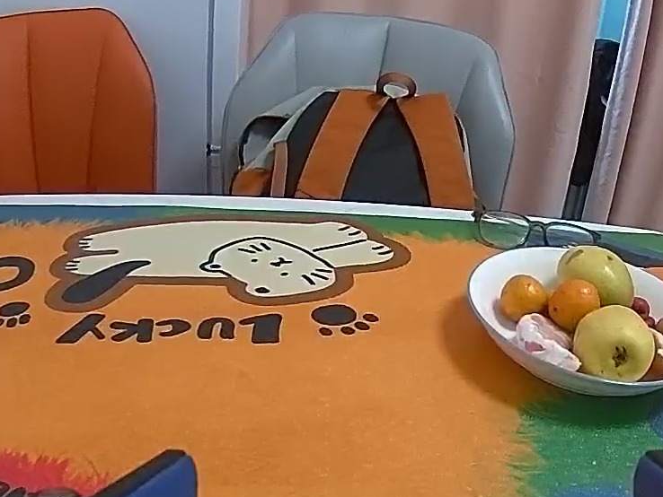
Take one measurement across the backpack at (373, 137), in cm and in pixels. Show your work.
Actual span ≈ 34.4 cm
Edges: (245, 129), (466, 143)
Span in the image = √((466 - 245)² + (143 - 129)²) = 221 px
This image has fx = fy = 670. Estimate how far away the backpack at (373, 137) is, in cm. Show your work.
Depth = focal length · actual span / span in the image = 670 · 34.4 / 221 = 104.3 cm
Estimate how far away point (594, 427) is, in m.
0.463
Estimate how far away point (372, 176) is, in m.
0.950
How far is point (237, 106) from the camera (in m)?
1.019
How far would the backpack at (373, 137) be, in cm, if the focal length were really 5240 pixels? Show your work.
Depth = focal length · actual span / span in the image = 5240 · 34.4 / 221 = 815.6 cm
